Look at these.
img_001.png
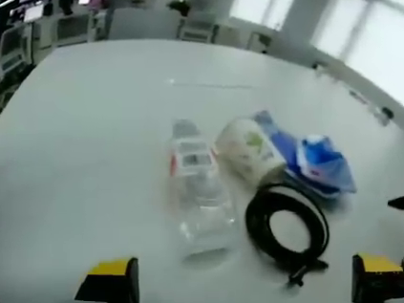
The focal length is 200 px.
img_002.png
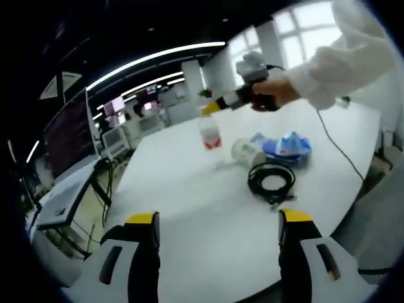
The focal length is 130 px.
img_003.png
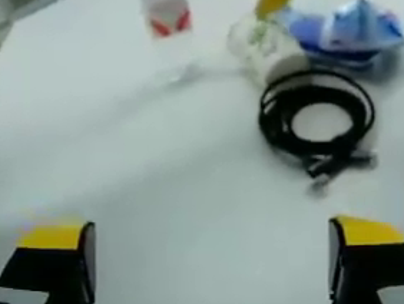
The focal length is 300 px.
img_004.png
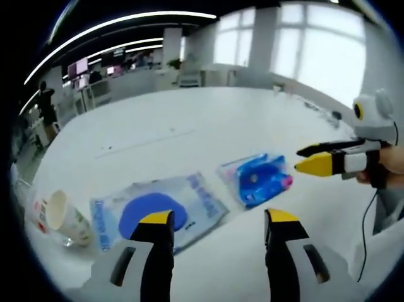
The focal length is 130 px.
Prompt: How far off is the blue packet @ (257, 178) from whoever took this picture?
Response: 9.5 inches

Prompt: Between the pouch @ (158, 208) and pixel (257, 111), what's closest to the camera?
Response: the pouch @ (158, 208)

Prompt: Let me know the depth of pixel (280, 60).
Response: 68.8 inches

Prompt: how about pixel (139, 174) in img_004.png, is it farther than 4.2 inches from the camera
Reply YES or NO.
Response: YES

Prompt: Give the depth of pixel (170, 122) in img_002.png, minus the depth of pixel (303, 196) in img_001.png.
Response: 45.9 inches

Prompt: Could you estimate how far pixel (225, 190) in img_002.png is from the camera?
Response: 12.0 inches

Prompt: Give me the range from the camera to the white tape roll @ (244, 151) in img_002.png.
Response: 13.5 inches

